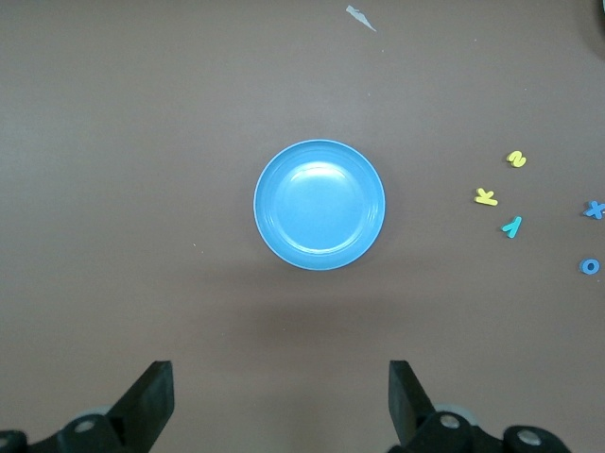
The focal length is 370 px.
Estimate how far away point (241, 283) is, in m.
0.597
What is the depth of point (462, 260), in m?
0.577
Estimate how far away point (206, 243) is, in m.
0.590
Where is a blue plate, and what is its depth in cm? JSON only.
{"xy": [319, 192], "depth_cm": 56.6}
